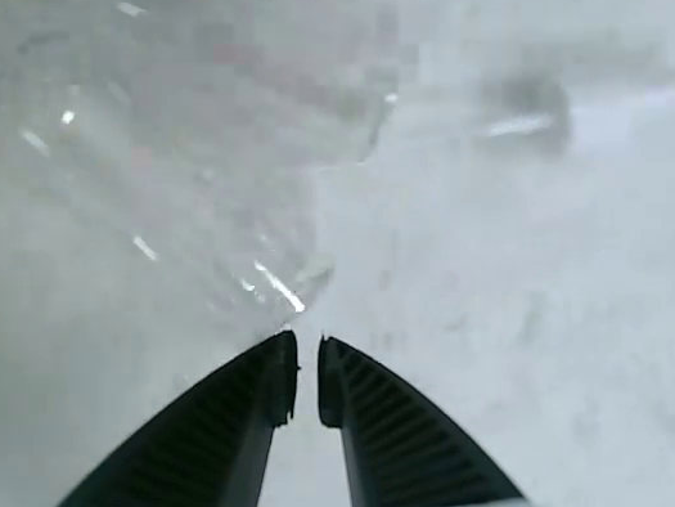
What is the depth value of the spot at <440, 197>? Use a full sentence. From the look of it, the spot at <440, 197> is 183 mm from the camera.
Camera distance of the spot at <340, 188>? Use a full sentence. In camera coordinates, the spot at <340, 188> has a depth of 181 mm.
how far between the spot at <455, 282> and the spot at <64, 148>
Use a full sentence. A straight line from the spot at <455, 282> to the spot at <64, 148> would be 129 mm long.
